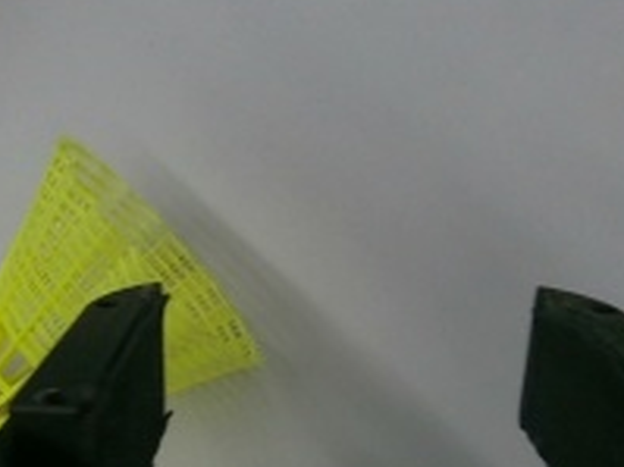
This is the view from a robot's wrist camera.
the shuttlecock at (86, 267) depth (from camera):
126 mm.
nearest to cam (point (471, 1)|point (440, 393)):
Point (440, 393).
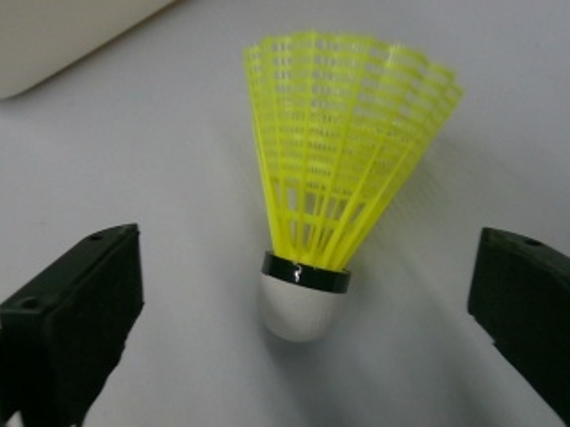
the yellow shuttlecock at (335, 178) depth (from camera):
105 mm.
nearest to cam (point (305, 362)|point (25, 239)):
Point (305, 362).
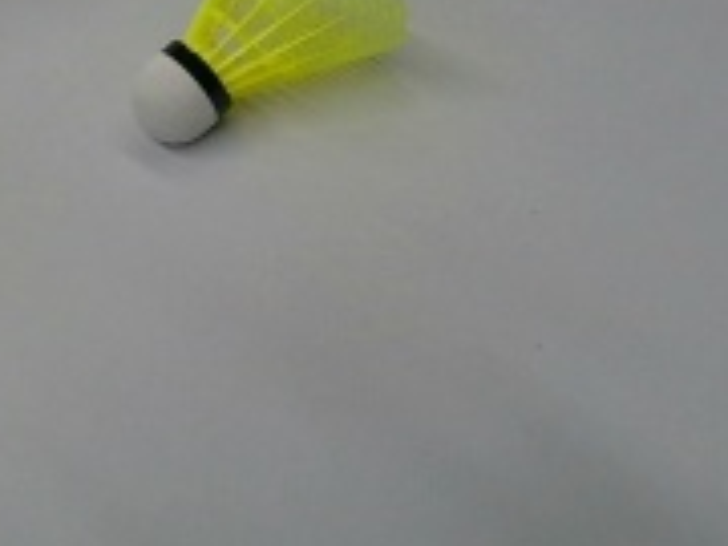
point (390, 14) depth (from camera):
265 mm.
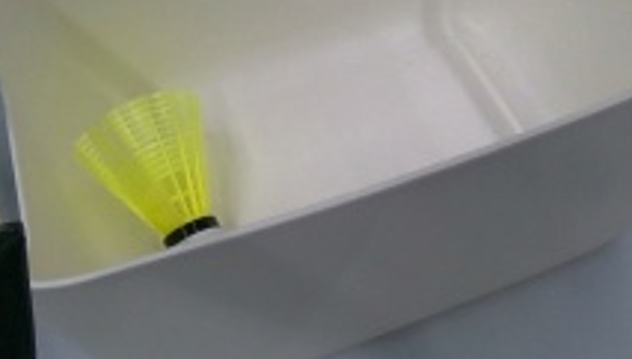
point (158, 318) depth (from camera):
175 mm.
